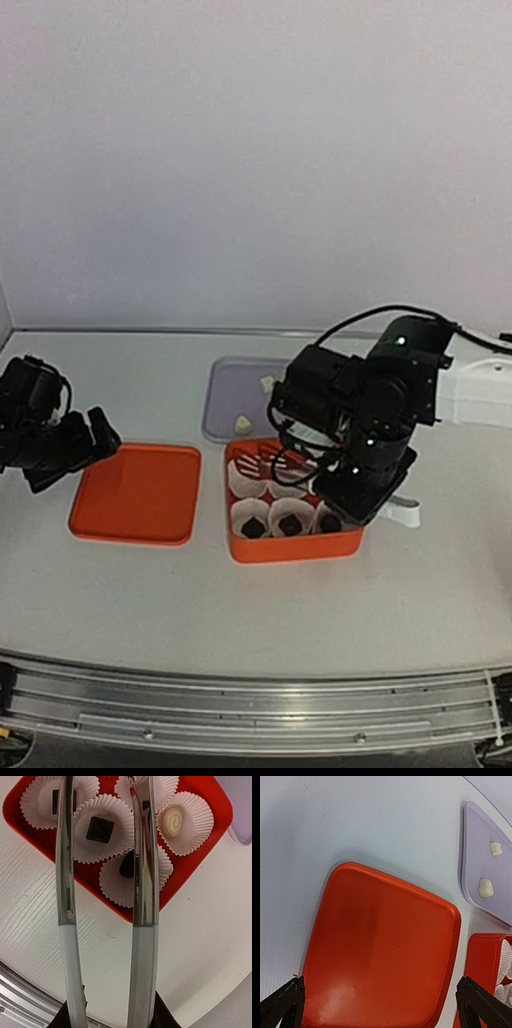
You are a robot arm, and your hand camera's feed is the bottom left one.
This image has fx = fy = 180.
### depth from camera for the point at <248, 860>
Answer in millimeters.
It's 269 millimeters away.

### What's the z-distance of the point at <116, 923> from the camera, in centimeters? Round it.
The point at <116, 923> sits about 24 centimeters away.

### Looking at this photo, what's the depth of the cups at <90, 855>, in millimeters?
Around 180 millimeters.

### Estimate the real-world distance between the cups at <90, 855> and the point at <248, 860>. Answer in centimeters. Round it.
Just about 27 centimeters.

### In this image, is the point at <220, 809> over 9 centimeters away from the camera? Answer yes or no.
yes

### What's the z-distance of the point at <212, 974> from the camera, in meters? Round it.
That's 0.33 meters.

